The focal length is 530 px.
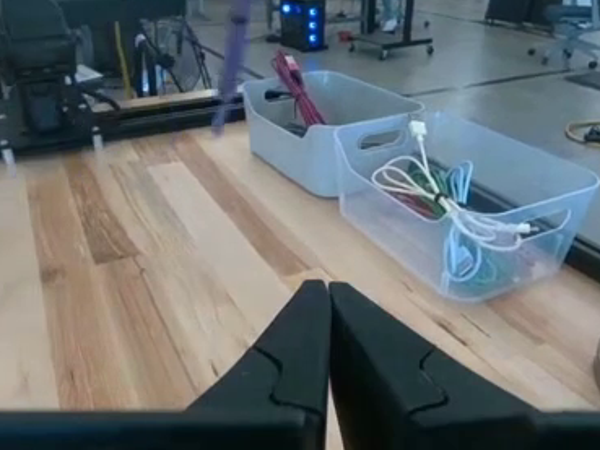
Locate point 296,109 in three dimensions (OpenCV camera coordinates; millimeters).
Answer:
(-5, -149, 690)

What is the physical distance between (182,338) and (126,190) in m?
0.256

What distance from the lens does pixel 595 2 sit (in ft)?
16.224

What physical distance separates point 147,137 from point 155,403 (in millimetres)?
470

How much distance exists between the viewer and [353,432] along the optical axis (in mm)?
85

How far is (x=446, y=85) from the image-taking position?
4.132 metres

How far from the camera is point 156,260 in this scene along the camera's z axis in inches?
17.77

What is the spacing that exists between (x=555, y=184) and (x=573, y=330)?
0.127 meters

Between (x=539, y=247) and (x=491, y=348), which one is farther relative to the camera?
(x=539, y=247)

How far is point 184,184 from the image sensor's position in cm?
58.4

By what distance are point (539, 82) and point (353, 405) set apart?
4880 mm

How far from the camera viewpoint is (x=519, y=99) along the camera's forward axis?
3.993m

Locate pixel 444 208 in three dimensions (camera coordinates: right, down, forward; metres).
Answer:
(0.124, -0.014, 0.467)

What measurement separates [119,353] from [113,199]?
24.2cm

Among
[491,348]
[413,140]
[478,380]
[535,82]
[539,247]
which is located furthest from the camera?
[535,82]

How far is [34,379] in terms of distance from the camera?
332 mm

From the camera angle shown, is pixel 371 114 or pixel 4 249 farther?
pixel 371 114

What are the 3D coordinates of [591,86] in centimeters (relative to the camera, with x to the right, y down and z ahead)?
(231.1, -110.1, 431.9)

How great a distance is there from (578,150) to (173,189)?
10.802 ft

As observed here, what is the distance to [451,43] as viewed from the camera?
520.7 centimetres

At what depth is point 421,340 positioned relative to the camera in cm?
8.0

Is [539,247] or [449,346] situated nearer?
[449,346]

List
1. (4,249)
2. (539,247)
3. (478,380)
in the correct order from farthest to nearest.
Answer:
(4,249)
(539,247)
(478,380)
